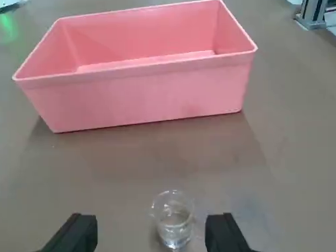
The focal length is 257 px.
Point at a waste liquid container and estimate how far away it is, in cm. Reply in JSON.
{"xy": [134, 70], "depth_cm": 32.3}
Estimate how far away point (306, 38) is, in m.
0.563
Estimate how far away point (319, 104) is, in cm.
39.3
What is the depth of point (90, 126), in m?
0.392
